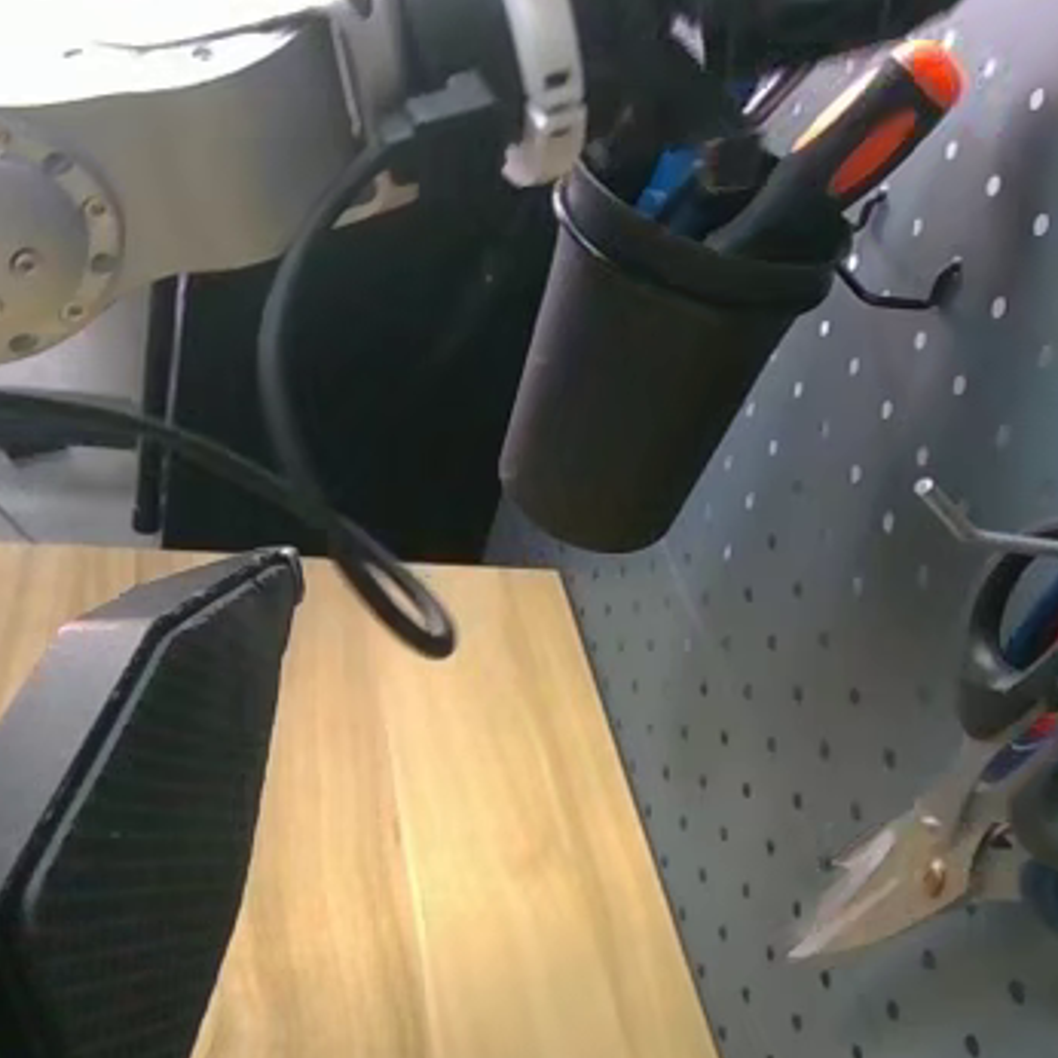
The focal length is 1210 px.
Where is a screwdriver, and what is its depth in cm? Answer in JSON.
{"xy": [888, 111], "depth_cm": 30.9}
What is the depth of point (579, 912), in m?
0.461
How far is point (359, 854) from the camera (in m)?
0.458
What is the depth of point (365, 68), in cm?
24.6
